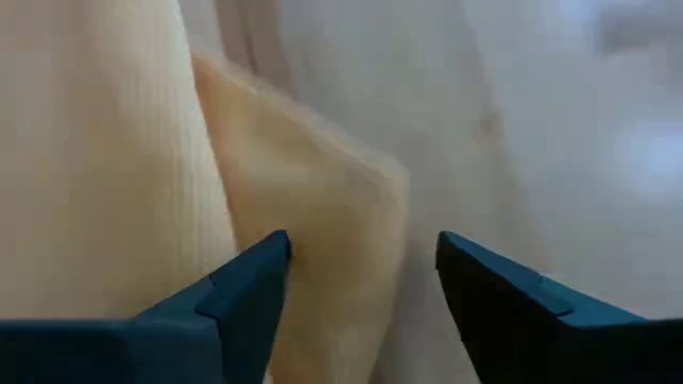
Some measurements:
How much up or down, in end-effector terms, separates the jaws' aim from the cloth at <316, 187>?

Up by 15 mm

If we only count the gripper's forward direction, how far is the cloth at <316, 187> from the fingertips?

Approximately 18 mm

